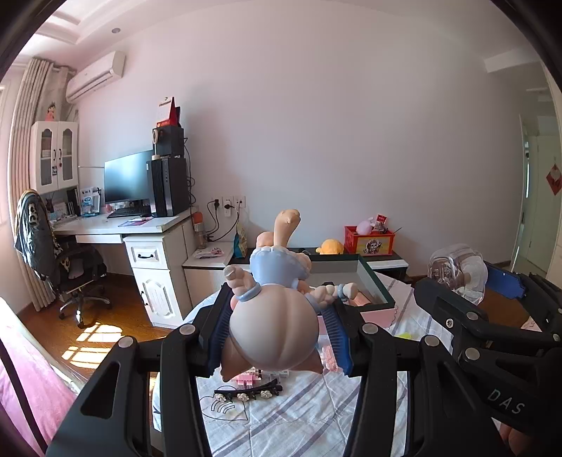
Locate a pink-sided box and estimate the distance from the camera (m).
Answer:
[378,287], 0.420 m

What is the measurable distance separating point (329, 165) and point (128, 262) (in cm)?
201.3

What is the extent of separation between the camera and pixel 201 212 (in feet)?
5.11

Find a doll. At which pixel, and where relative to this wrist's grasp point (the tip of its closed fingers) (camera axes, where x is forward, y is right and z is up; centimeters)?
[276, 334], offset (-5.3, 0.0, -0.5)

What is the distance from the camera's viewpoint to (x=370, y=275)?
0.47 metres

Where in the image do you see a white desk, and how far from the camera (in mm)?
(141, 229), 1050 mm

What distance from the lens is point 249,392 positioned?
0.23 metres

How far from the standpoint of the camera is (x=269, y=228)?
1.60m

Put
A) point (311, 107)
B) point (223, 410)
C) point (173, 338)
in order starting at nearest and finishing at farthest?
point (173, 338) < point (223, 410) < point (311, 107)

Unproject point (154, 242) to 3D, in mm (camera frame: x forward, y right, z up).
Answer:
(1057, -672, -57)

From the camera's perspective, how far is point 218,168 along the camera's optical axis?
1.49 meters

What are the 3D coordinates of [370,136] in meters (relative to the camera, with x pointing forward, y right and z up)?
(1.410, 0.710, 0.716)

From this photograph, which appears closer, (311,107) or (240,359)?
(240,359)

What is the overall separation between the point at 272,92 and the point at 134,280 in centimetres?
209.8

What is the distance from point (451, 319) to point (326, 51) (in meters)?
1.89

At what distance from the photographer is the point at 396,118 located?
1359mm

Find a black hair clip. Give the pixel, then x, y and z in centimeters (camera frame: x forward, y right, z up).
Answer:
[248,390], at (23.3, -3.8, -21.5)

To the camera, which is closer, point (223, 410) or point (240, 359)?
point (240, 359)

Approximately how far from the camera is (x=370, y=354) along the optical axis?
62 mm

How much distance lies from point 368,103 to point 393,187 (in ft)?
2.29

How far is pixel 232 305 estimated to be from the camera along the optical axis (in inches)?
3.69
